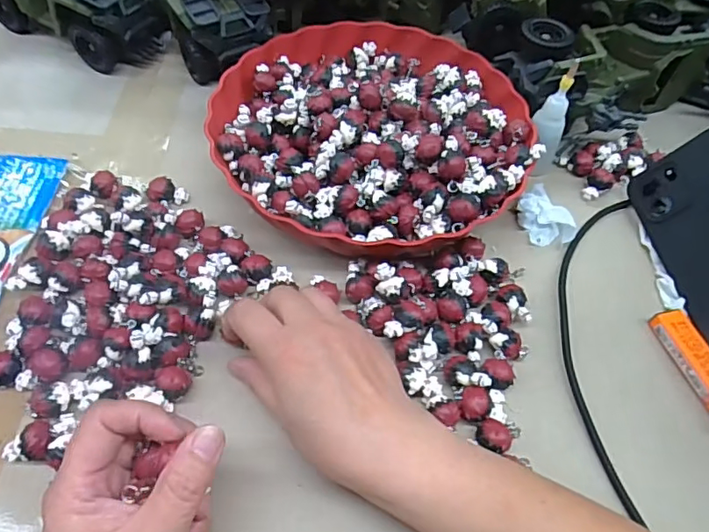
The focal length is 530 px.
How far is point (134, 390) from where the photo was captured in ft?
0.993

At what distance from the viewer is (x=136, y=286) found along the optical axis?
346mm

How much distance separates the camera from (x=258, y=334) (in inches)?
11.03

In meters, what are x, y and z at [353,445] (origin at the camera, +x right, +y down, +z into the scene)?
(-0.001, 0.086, 0.255)

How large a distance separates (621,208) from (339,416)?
305 mm

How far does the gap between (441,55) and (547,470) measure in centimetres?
35.5

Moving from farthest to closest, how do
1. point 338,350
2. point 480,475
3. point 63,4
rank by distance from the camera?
point 63,4 → point 338,350 → point 480,475

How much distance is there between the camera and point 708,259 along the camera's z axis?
0.370m

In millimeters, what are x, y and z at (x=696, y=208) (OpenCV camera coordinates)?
(247, -41, 383)

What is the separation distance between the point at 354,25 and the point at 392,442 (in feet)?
1.233

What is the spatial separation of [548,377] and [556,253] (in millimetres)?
102

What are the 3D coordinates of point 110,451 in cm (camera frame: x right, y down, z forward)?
(-10.9, 8.3, 23.7)

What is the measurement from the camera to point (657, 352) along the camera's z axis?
1.158ft

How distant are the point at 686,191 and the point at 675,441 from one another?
0.184m

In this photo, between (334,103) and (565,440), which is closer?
(565,440)

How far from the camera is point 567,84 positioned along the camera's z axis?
15.67 inches

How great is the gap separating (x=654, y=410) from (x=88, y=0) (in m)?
0.526

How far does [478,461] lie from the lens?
10.21 inches

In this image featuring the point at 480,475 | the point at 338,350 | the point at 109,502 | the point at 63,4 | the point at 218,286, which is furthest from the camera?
the point at 63,4

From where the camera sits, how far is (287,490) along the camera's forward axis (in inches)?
11.67

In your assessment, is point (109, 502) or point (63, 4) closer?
point (109, 502)

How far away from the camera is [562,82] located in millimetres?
399
